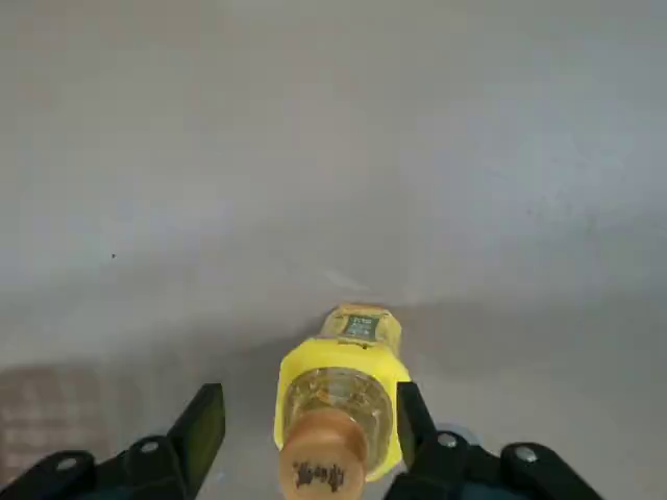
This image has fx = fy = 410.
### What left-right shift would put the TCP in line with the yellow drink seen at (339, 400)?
10 mm right to line up with the yellow drink seen at (339, 400).

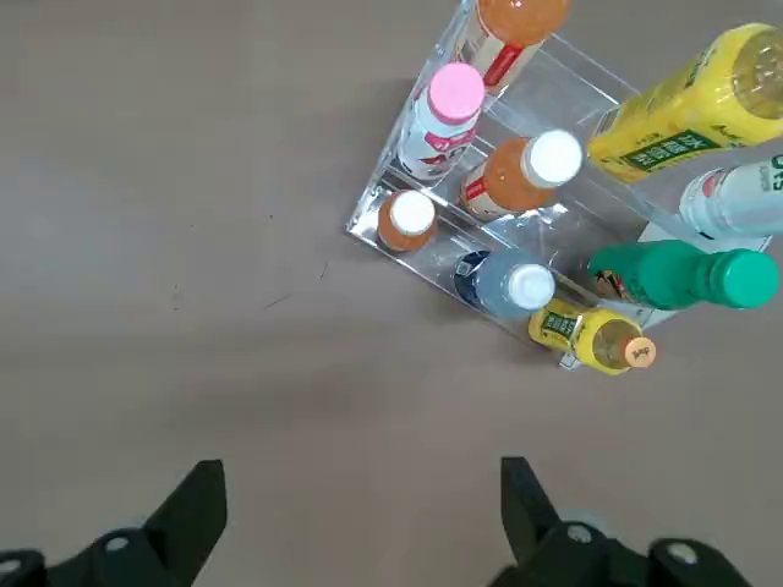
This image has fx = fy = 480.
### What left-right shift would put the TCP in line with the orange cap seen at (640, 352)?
231 mm right to line up with the orange cap seen at (640, 352).

